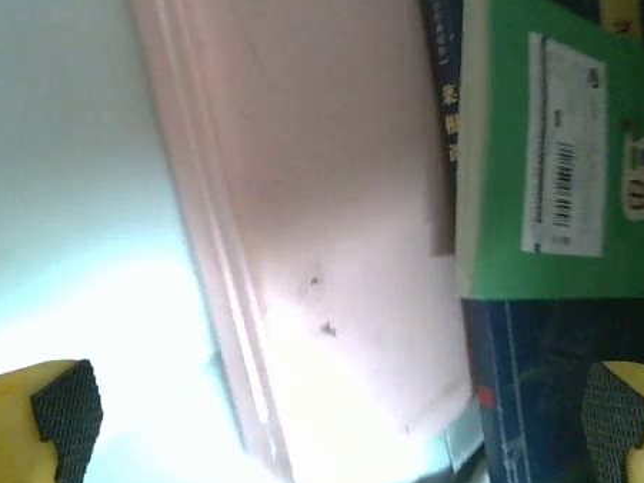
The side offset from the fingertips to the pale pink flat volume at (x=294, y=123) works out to 1cm to the left.
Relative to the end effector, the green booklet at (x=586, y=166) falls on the right.
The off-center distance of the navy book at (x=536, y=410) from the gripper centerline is 6cm to the right.
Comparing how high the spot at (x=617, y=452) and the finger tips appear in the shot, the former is lower.
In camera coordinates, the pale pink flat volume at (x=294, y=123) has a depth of 14cm.
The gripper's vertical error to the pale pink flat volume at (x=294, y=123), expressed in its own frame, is 2cm up.
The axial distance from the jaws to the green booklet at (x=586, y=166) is 9cm.
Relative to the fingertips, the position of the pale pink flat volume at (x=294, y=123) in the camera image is higher.
